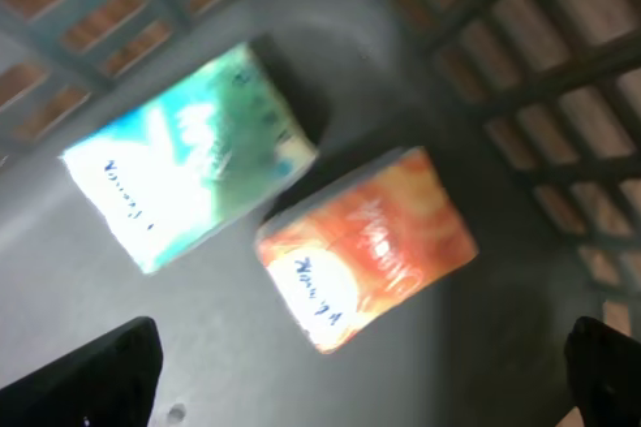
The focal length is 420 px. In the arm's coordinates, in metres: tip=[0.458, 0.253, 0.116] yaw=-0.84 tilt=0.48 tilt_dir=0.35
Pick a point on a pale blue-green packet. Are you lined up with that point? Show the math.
Pale blue-green packet: pixel (179, 167)
Spot straight below the gripper: (324, 281)
Offset right in the picture ≈ -0.050 m
Offset up in the picture ≈ 0.041 m
Picture right, in the arm's axes = (cos(yaw), sin(yaw)) = (cos(-0.84), sin(-0.84)) = (0.667, -0.745)
Picture up, in the arm's axes = (-sin(yaw), cos(yaw)) = (0.745, 0.667)
Move = offset right × picture right + offset up × picture up = -0.050 × (0.667, -0.745) + 0.041 × (0.745, 0.667) = (-0.003, 0.065) m
Goal = tip + move = (0.458, 0.253) + (-0.003, 0.065) = (0.455, 0.318) m
Distance to move = √((-0.003)² + 0.065²) = 0.065 m
Lined up (within 0.02 m)? 0.065 ≥ 0.02, so no
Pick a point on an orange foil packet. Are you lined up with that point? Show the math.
Orange foil packet: pixel (373, 238)
Spot straight below the gripper: (324, 281)
Offset right in the picture ≈ 0.018 m
Offset up in the picture ≈ 0.017 m
Picture right, in the arm's axes = (cos(yaw), sin(yaw)) = (cos(-0.84), sin(-0.84)) = (0.667, -0.745)
Picture up, in the arm's axes = (-sin(yaw), cos(yaw)) = (0.745, 0.667)
Move = offset right × picture right + offset up × picture up = 0.018 × (0.667, -0.745) + 0.017 × (0.745, 0.667) = (0.025, -0.002) m
Goal = tip + move = (0.458, 0.253) + (0.025, -0.002) = (0.483, 0.251) m
Distance to move = √(0.025² + (-0.002)²) = 0.025 m
Lined up (within 0.02 m)? 0.025 ≥ 0.02, so no
